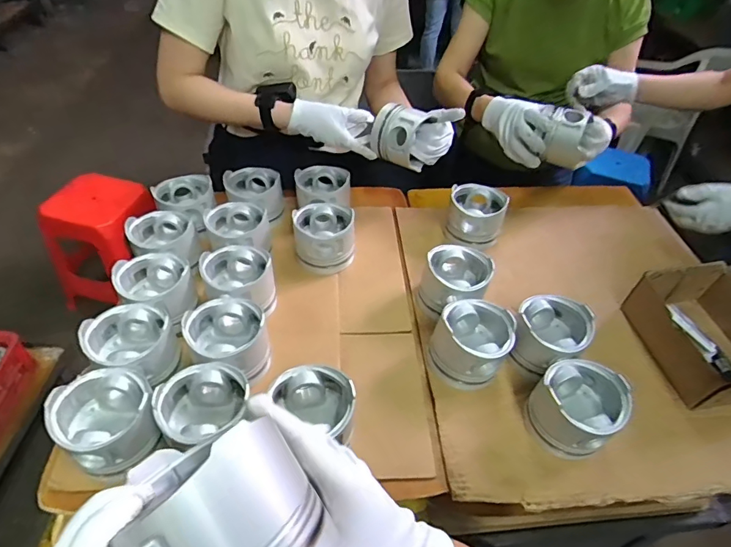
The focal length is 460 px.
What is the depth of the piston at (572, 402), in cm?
60.6
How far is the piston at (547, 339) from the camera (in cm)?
67.7
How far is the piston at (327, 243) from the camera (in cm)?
81.1
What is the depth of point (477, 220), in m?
0.828
